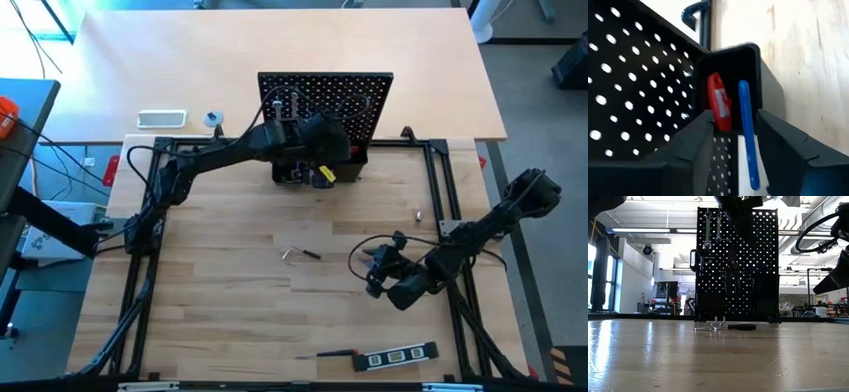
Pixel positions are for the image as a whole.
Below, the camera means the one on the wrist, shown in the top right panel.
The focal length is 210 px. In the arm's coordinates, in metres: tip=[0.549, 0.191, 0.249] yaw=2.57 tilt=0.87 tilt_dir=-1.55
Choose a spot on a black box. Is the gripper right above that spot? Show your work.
Black box: at (732, 71)
Going straight down, the gripper lands at: (818, 142)
Offset right in the image ~ -0.059 m
Offset up in the image ~ 0.075 m
Image right, in the arm's axes = (cos(yaw), sin(yaw)) = (cos(2.57), sin(2.57)) = (-0.841, 0.541)
Image up, in the arm's axes = (-sin(yaw), cos(yaw)) = (-0.541, -0.841)
Move = offset right * image right + offset up * image up = -0.059 * (-0.841, 0.541) + 0.075 * (-0.541, -0.841) = (0.009, -0.095) m
New position = tip + move = (0.549, 0.191) + (0.009, -0.095) = (0.558, 0.096) m
Length of the move = sqrt(0.009**2 + (-0.095)**2) = 0.095 m
Lined up (within 0.02 m)? 0.095 >= 0.02, so no
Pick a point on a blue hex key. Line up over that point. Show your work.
Blue hex key: at (746, 136)
Going straight down, the gripper lands at: (818, 142)
Offset right in the image ~ -0.029 m
Offset up in the image ~ -0.003 m
Image right, in the arm's axes = (cos(yaw), sin(yaw)) = (cos(2.57), sin(2.57)) = (-0.841, 0.541)
Image up, in the arm's axes = (-sin(yaw), cos(yaw)) = (-0.541, -0.841)
Move = offset right * image right + offset up * image up = -0.029 * (-0.841, 0.541) + (-0.003) * (-0.541, -0.841) = (0.026, -0.013) m
New position = tip + move = (0.549, 0.191) + (0.026, -0.013) = (0.575, 0.178) m
Length of the move = sqrt(0.026**2 + (-0.013)**2) = 0.029 m
Lined up already (within 0.02 m)? 0.029 >= 0.02, so no
